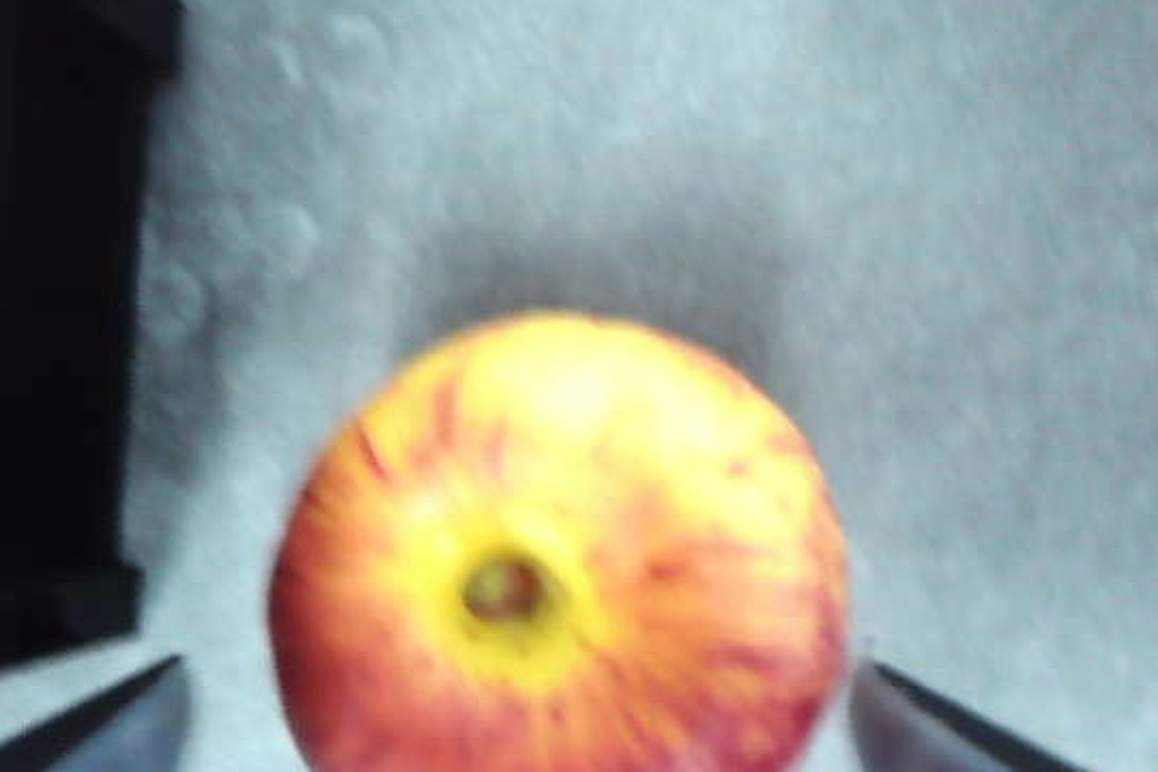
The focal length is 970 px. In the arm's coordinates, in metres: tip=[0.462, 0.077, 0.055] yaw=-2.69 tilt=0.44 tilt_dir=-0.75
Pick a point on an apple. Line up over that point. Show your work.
Apple: pixel (557, 598)
Where the gripper would land: (529, 681)
Offset right in the picture ≈ 0.007 m
Offset up in the picture ≈ 0.013 m
Picture right, in the arm's axes = (cos(yaw), sin(yaw)) = (cos(-2.69), sin(-2.69)) = (-0.900, -0.436)
Picture up, in the arm's axes = (-sin(yaw), cos(yaw)) = (0.436, -0.900)
Move = offset right * picture right + offset up * picture up = 0.007 * (-0.900, -0.436) + 0.013 * (0.436, -0.900) = (-0.001, -0.015) m
Target = tip + move = (0.462, 0.077) + (-0.001, -0.015) = (0.461, 0.062) m
Length of the move = sqrt((-0.001)^2 + (-0.015)^2) = 0.015 m
Lined up already (within 0.02 m)? 0.015 < 0.02, so yes
